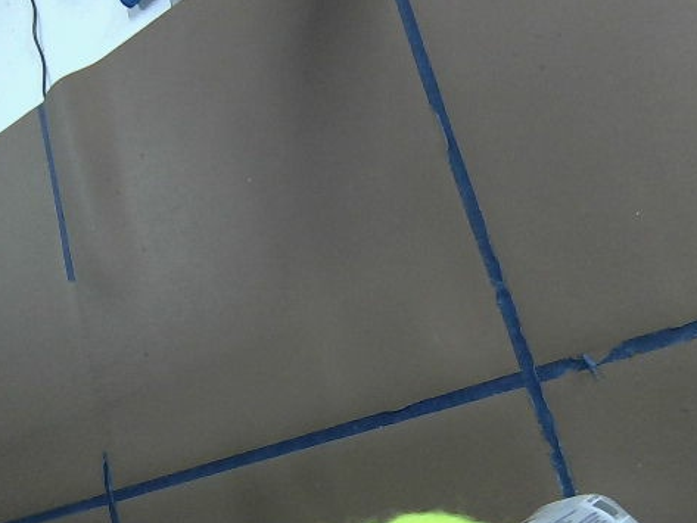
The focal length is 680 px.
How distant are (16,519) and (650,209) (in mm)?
641

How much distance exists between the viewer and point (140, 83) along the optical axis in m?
0.63

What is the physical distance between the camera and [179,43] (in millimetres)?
612

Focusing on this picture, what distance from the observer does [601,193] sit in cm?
41.3

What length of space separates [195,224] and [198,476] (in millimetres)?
210

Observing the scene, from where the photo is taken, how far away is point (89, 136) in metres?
0.67

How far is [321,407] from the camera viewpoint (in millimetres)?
503

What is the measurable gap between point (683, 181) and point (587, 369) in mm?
123

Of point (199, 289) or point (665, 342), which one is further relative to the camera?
point (199, 289)

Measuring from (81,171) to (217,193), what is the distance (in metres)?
0.18

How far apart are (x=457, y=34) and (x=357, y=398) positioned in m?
0.27

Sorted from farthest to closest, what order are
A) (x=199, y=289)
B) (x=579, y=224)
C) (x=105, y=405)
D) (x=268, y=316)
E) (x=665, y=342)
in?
(x=105, y=405), (x=199, y=289), (x=268, y=316), (x=579, y=224), (x=665, y=342)

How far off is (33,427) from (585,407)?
0.53 metres

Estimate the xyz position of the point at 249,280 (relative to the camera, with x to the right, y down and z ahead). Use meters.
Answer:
(-0.079, 0.015, 0.548)

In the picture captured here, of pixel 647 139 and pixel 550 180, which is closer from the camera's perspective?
pixel 647 139

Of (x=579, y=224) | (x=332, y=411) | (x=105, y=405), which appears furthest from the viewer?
(x=105, y=405)

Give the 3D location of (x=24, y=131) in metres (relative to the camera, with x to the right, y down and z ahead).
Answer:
(-0.337, -0.135, 0.720)

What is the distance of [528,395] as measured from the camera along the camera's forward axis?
42.5 cm

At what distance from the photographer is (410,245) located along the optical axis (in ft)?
1.56

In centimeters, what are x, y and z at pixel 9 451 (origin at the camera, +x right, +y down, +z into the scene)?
(-34.0, 19.1, 68.7)

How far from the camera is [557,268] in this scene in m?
0.42

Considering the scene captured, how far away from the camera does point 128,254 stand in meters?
0.62

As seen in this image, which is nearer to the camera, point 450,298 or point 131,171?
point 450,298
